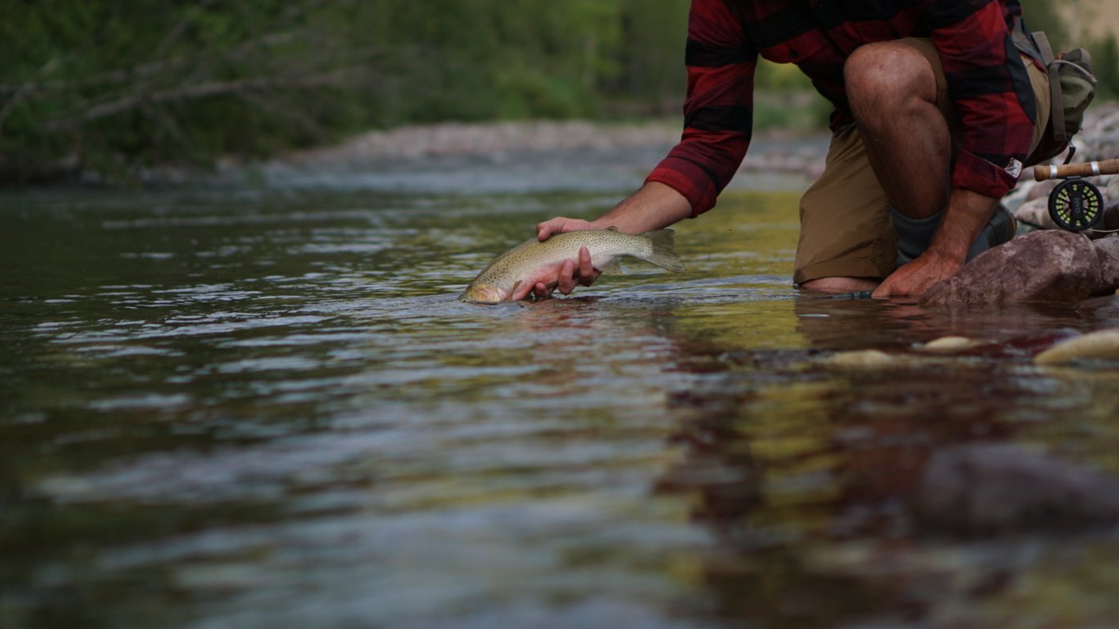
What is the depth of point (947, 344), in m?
3.379
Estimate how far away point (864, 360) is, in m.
3.230
